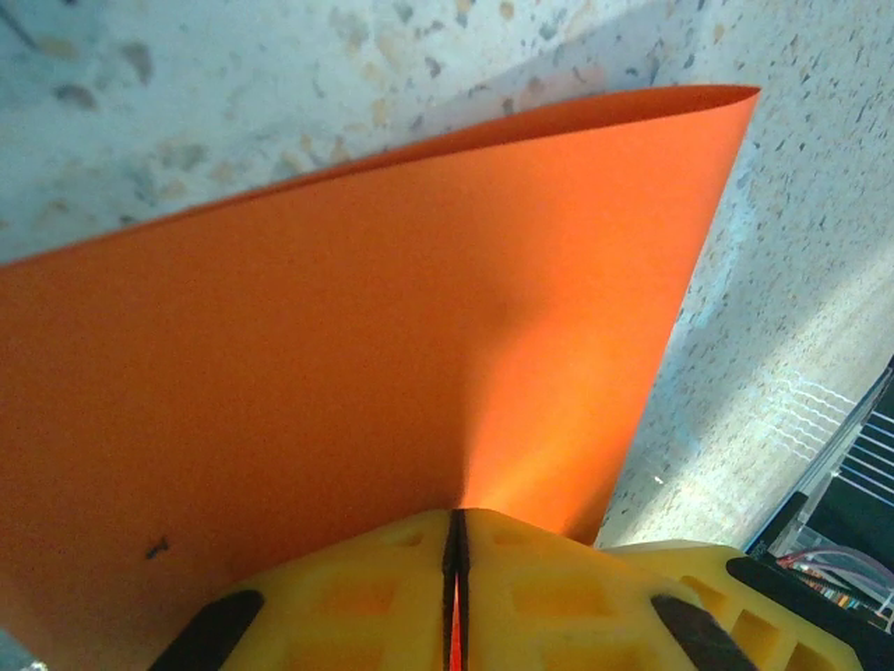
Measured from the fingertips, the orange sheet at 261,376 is 5cm away.
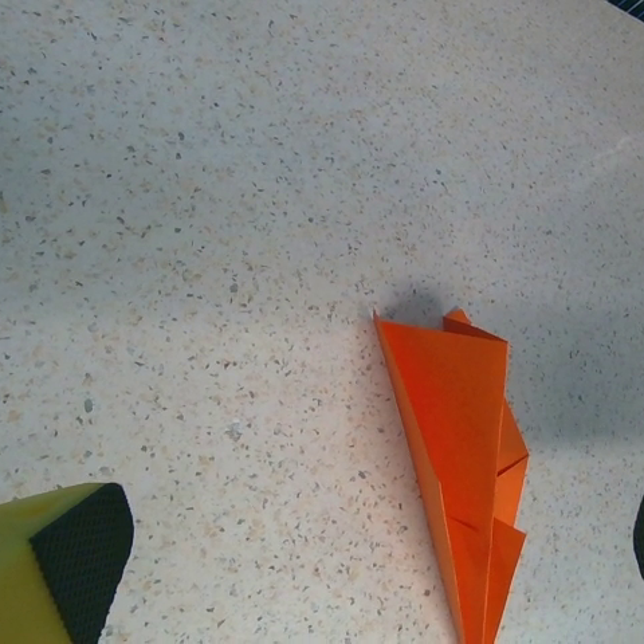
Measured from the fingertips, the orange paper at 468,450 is 18cm away.
